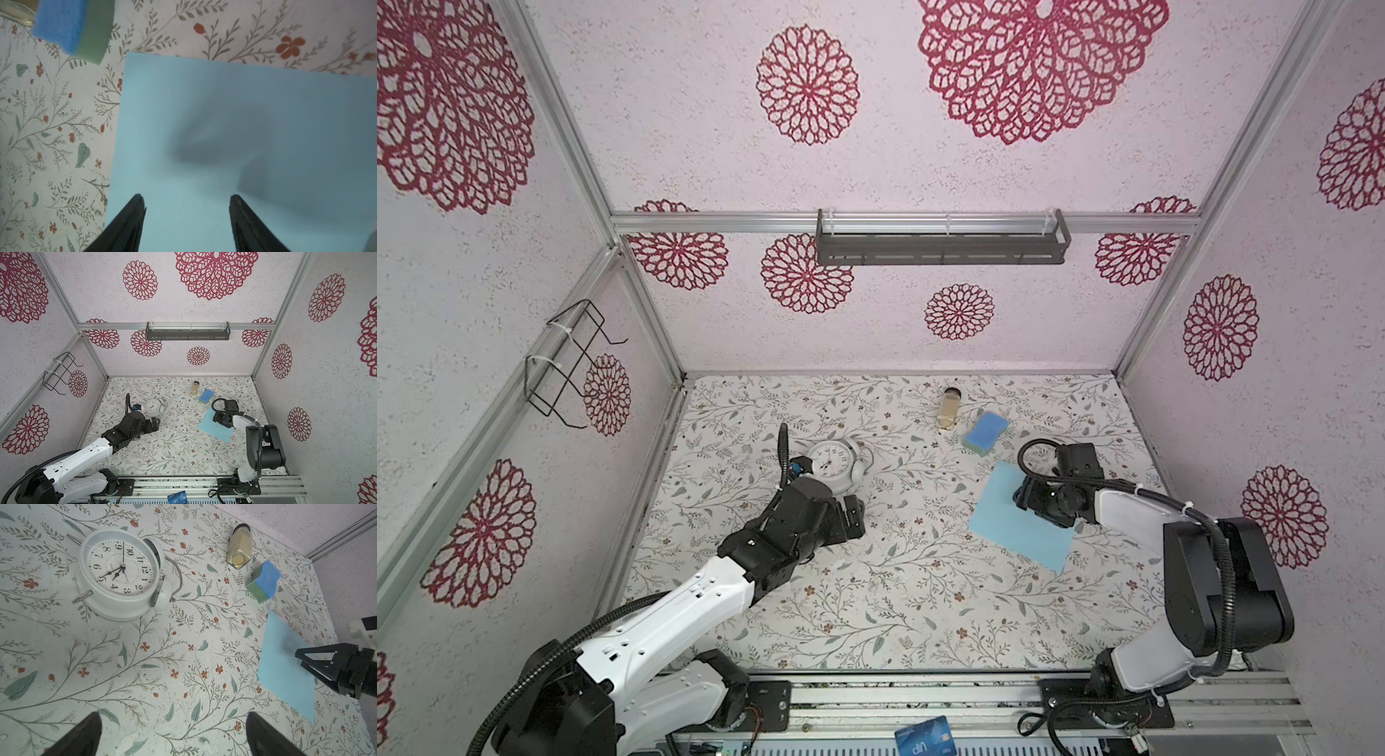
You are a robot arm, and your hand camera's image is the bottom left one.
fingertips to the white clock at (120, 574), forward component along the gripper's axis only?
6.1 inches
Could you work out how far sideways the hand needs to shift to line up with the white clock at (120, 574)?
2.7 inches left
